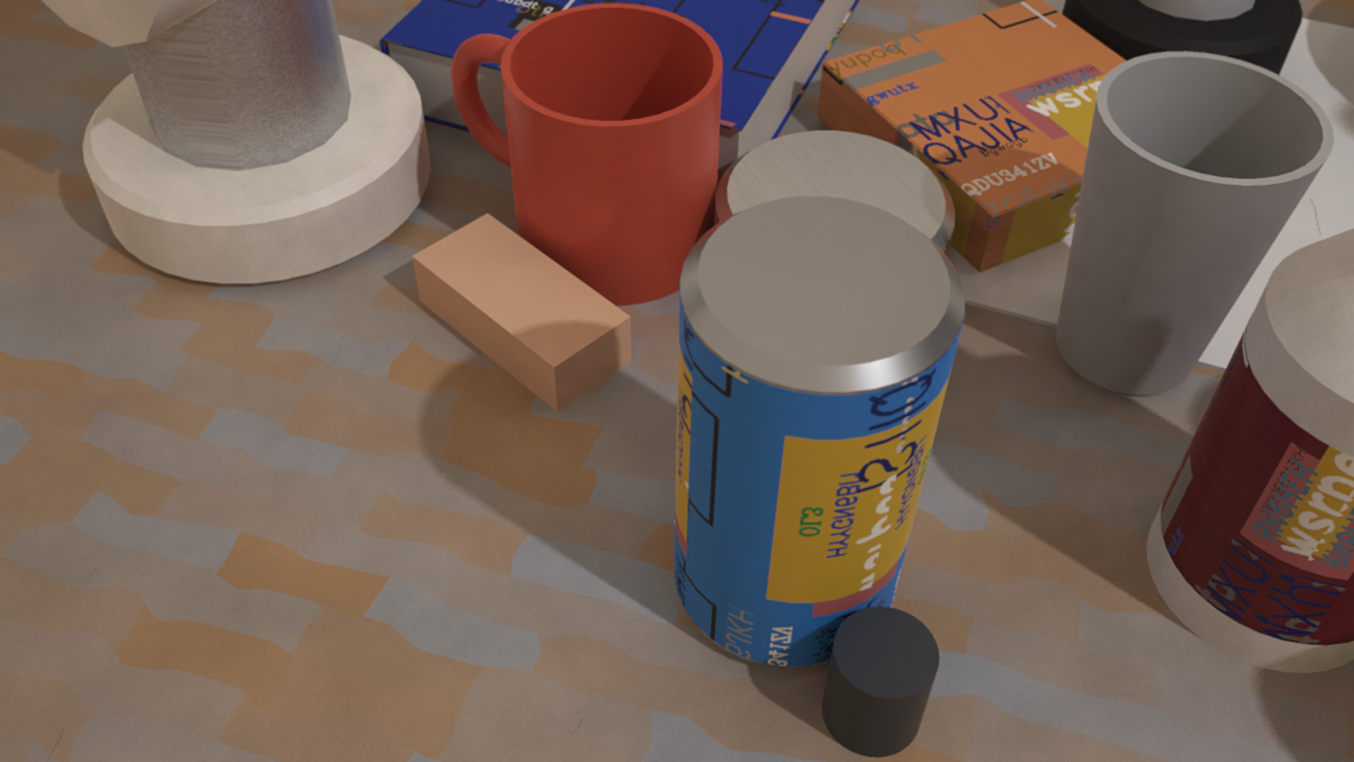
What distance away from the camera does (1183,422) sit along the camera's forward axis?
0.425 metres

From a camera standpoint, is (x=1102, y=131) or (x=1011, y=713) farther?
(x=1102, y=131)

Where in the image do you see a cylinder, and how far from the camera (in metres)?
[879, 681], 0.321 metres

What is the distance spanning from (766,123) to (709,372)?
252 millimetres

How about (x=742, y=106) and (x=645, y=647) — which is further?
(x=742, y=106)

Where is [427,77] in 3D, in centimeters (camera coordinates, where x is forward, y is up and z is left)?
(52.2, 12.5, 10.3)

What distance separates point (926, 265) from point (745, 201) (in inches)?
6.22

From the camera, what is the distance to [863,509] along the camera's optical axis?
0.305m

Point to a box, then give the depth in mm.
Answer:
(984, 119), 492 mm

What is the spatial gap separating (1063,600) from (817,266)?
0.148 m

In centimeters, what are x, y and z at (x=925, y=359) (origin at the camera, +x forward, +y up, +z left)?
(27.7, 0.5, -5.4)

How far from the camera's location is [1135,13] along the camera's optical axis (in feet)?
1.751

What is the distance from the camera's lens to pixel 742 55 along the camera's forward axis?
20.07 inches

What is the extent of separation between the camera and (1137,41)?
527 mm

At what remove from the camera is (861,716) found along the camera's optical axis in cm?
32.7

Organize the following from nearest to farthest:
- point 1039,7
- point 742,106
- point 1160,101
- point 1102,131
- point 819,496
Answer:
point 819,496, point 1102,131, point 1160,101, point 742,106, point 1039,7

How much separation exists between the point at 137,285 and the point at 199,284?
0.022m

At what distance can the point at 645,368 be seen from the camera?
1.440 ft

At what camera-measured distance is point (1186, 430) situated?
0.423 m
